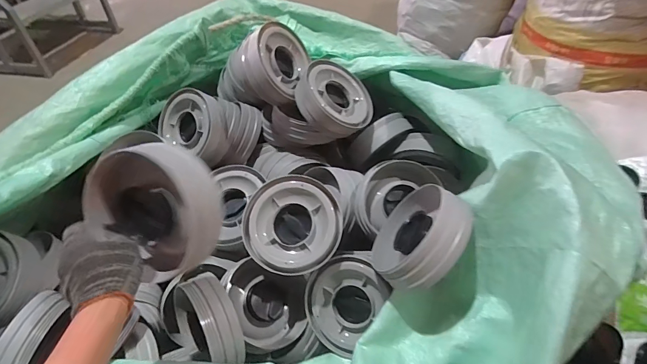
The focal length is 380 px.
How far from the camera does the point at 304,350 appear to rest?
638 millimetres

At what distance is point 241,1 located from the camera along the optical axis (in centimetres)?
100.1

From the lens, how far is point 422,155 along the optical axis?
29.60 inches

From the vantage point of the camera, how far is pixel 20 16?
1.706 metres

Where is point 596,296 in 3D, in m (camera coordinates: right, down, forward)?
(0.313, 0.132, 0.430)

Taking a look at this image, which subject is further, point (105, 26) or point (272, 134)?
point (105, 26)

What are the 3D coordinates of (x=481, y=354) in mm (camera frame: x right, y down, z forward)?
(212, 233, 506)

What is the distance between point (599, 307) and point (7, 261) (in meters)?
0.839

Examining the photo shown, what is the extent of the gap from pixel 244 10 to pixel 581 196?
34.63 inches

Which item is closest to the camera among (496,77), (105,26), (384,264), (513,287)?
(513,287)

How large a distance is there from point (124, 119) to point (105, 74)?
0.341ft

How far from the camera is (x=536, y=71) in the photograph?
51.32 inches

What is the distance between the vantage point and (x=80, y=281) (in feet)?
1.264

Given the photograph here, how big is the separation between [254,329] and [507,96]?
2.064 ft

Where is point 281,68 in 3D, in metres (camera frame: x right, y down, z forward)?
(-0.082, -0.224, 0.744)

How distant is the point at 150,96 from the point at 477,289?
2.570ft

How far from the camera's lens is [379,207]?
66.3 centimetres

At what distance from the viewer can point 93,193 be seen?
0.438m

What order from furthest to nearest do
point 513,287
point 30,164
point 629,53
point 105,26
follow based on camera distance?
point 105,26
point 629,53
point 30,164
point 513,287

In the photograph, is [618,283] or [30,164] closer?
[618,283]

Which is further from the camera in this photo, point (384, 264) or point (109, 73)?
point (109, 73)

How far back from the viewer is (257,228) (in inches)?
23.98

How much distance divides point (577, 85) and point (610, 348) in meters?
0.881
